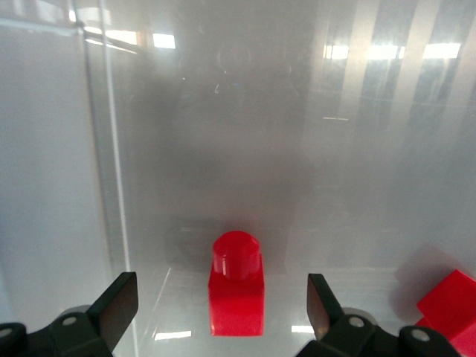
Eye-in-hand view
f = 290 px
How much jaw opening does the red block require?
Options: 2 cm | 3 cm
3 cm
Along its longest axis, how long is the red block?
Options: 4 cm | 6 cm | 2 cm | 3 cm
6 cm
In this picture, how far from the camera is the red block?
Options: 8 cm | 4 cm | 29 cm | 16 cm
16 cm
